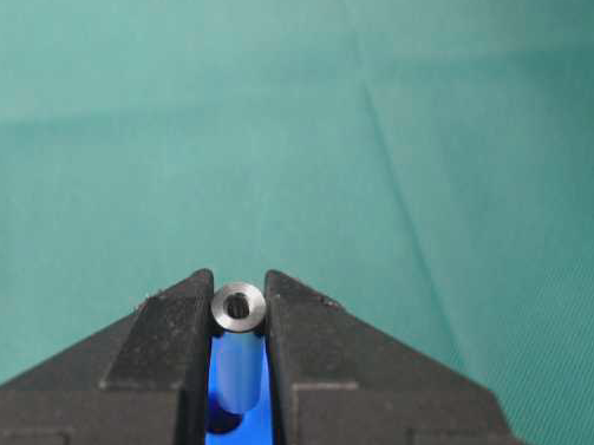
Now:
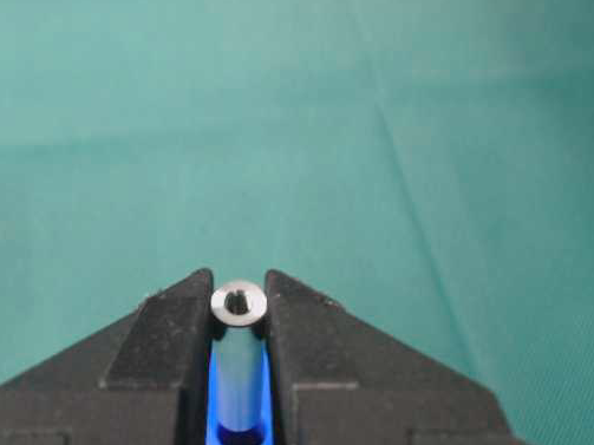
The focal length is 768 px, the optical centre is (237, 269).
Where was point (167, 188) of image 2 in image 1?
[149, 168]
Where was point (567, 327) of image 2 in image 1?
[551, 309]
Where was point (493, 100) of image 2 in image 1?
[480, 80]
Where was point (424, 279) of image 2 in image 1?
[408, 260]
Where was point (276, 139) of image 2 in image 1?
[261, 119]
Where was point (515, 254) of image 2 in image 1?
[500, 235]
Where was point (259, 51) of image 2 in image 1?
[244, 29]
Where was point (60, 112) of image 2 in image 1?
[42, 91]
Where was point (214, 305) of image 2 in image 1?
moved
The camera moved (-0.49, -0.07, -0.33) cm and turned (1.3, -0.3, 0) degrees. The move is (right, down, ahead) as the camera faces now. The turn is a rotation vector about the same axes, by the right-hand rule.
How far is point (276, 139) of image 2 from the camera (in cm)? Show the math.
Same point in image 1: (261, 119)
Lens distortion: small
Without the rotation = (261, 119) rotated by (-1.3, 0.3, 0) degrees = (265, 137)
Shift in x = 265 - 276 = -11 px
Pixels from centre = 265 - 237 = 28 px
Depth = (focal length * move right - pixels from centre * move ahead) / shift = (768 * (-0.49) - 28 * (-0.33)) / (-11) = (-376.32 - (-9.24)) / (-11) = -367.08 / (-11) = 33.4 cm
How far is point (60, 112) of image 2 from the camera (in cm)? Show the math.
Same point in image 1: (42, 91)
Lens distortion: small
Without the rotation = (42, 91) rotated by (-1.3, 0.3, 0) degrees = (47, 109)
Shift in x = 47 - 60 = -13 px
Pixels from centre = 47 - 237 = -190 px
Depth = (focal length * move right - pixels from centre * move ahead) / shift = (768 * (-0.49) - (-190) * (-0.33)) / (-13) = (-376.32 - 62.7) / (-13) = -439.02 / (-13) = 33.8 cm
